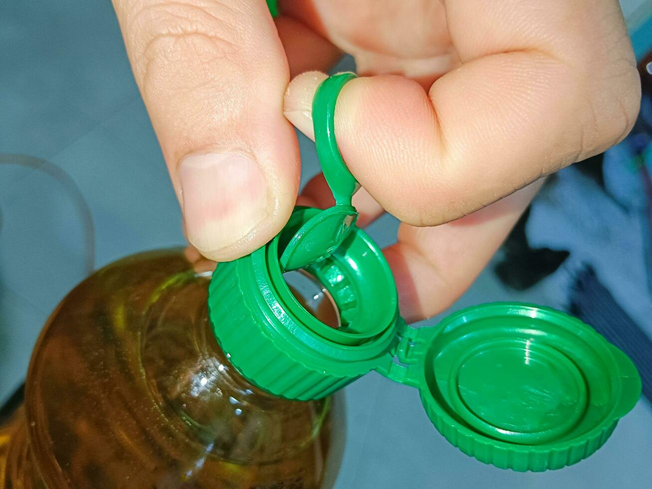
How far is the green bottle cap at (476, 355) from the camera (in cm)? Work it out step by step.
Endpoints: (319, 84), (634, 408)
True size ≈ 7.0 cm
Size in pixels = sqrt((634 - 319)^2 + (408 - 84)^2) = 452 px
Focal length ≈ 660 px
Distance = focal length * true size / size in pixels = 660 * 7.0 / 452 = 10.2 cm
